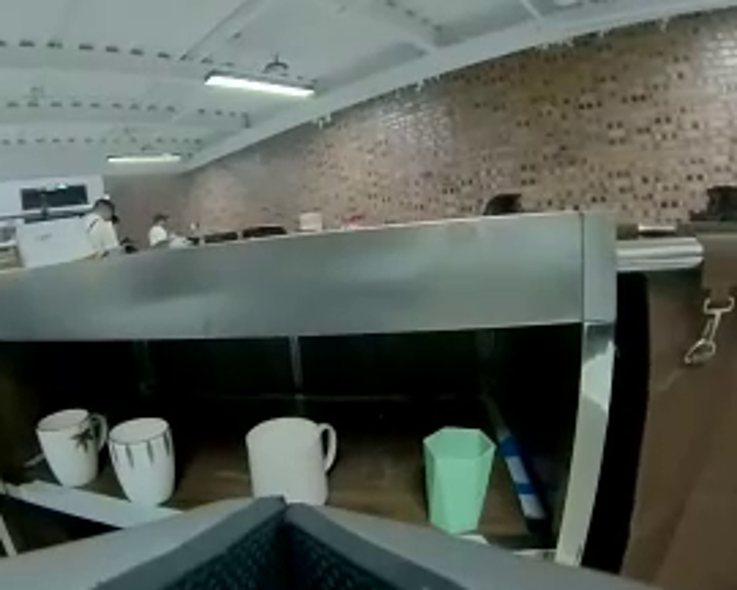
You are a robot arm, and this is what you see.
Euclidean distance the surface at [511, 94] to the surface at [279, 25]: 2.04 m
the shelf seen at [375, 462] range from camera: 0.53 m
